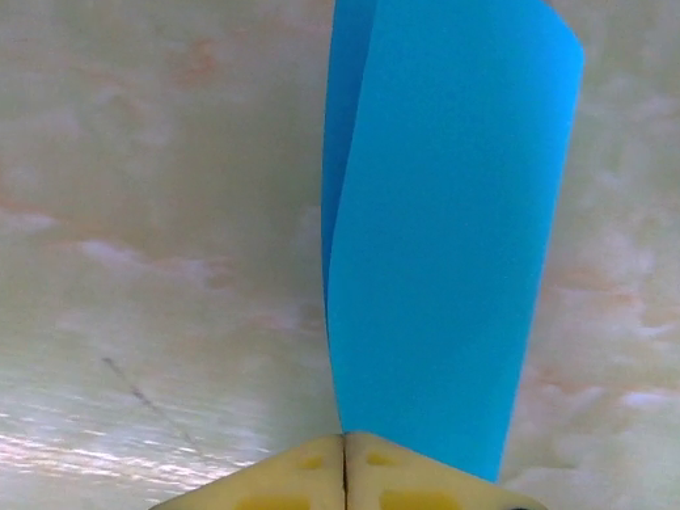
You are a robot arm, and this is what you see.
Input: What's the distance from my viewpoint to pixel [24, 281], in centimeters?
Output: about 13.7 cm
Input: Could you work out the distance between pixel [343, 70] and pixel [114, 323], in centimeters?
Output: about 9.7 cm
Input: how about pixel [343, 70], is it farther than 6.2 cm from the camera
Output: yes
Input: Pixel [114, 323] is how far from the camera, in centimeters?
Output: about 14.2 cm
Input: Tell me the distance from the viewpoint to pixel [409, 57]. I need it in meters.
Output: about 0.145 m
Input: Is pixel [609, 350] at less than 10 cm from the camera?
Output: no
